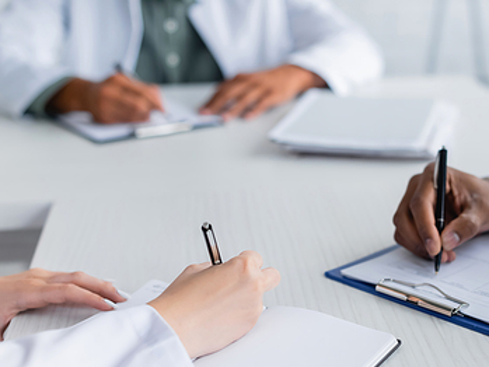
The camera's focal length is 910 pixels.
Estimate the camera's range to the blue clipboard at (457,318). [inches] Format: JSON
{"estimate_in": 34.1}
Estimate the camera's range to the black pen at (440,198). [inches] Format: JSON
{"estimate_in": 38.5}
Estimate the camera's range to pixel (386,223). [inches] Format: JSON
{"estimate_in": 43.4}
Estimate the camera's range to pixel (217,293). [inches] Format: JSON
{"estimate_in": 32.8}
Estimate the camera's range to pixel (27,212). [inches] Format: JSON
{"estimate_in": 47.2}
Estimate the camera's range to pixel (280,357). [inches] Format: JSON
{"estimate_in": 31.6}
